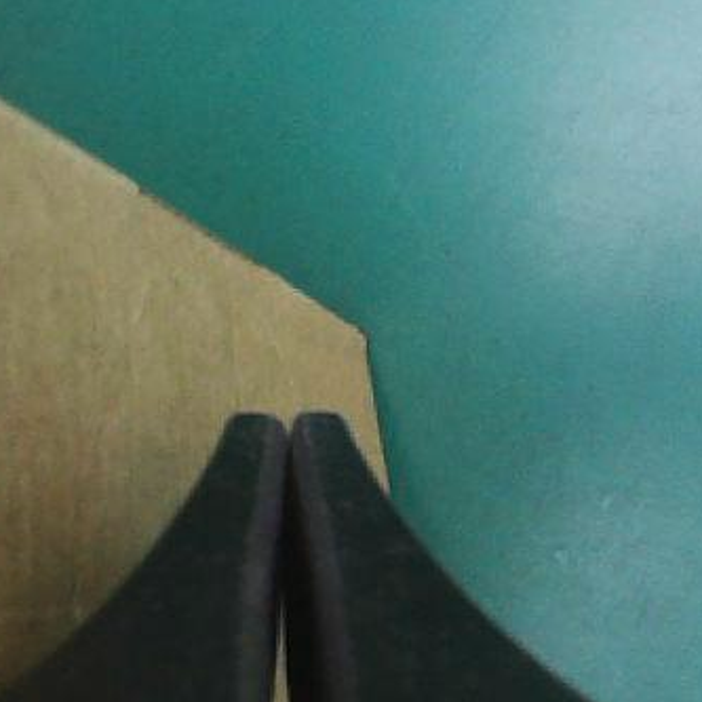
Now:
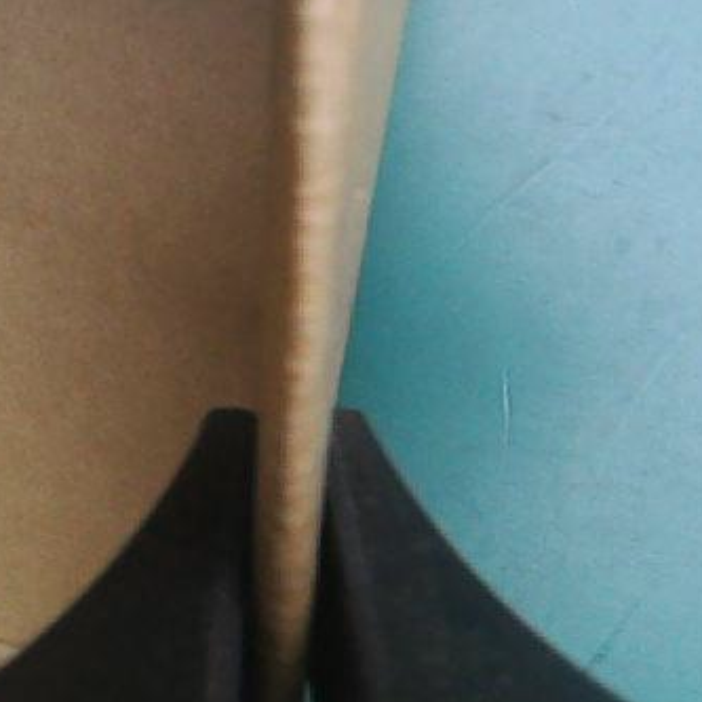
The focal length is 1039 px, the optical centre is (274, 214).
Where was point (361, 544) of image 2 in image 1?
on the gripper
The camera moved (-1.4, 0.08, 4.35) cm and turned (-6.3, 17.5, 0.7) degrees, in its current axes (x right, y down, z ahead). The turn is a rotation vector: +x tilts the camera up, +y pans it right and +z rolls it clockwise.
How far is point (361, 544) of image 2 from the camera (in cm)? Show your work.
In image 1: it moves with the camera, so can't triangulate
Estimated depth ≈ 8.9 cm
